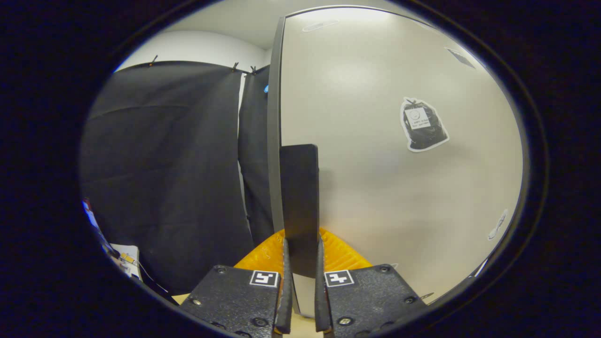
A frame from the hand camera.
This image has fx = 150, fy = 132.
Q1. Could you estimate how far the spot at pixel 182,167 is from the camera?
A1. 647 millimetres.

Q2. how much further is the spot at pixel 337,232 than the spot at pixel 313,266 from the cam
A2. 31 millimetres.

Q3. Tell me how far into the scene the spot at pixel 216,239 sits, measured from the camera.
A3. 678 millimetres.

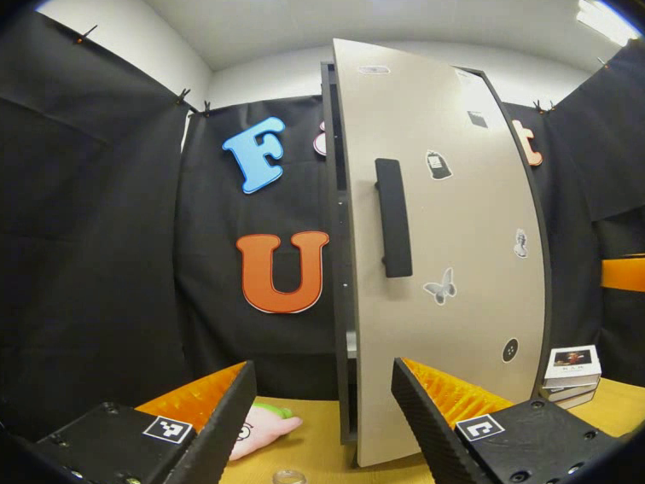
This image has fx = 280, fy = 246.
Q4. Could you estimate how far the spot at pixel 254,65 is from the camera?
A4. 1497 millimetres.

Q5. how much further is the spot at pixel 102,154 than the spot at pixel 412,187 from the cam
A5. 266 millimetres.

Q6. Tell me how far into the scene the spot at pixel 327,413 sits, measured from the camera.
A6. 659 millimetres.

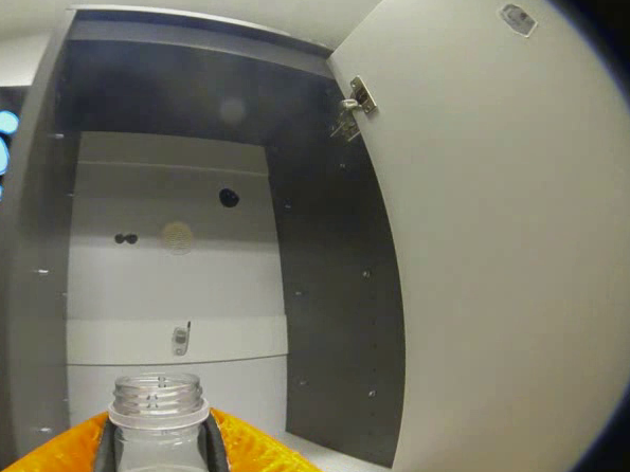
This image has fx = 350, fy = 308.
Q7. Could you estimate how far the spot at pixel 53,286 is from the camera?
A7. 268 millimetres.

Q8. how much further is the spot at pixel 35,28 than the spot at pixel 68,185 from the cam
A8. 653 millimetres.

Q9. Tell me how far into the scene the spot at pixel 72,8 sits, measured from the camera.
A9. 236 millimetres.

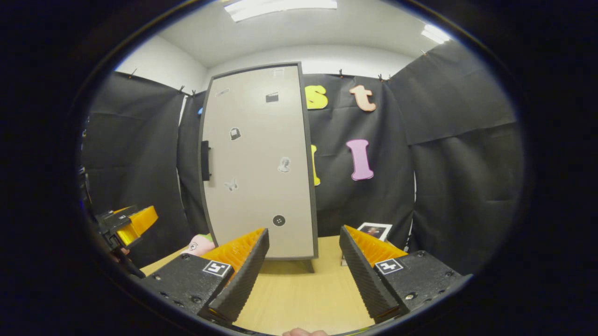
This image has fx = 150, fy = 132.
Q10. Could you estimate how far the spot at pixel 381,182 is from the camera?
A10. 1036 millimetres.

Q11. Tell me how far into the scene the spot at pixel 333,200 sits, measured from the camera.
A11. 1092 millimetres.

